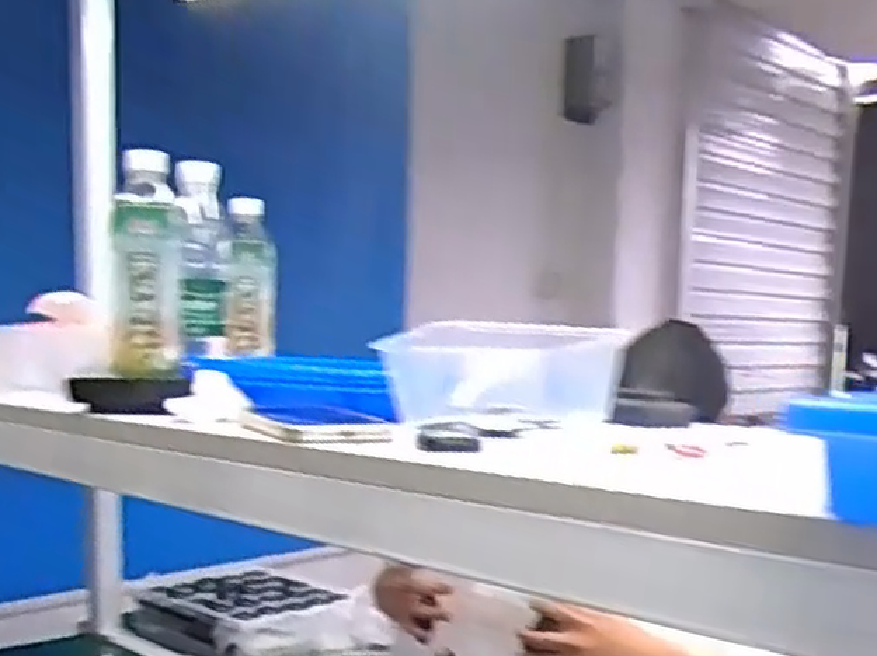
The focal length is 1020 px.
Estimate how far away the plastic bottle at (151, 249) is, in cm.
90.8
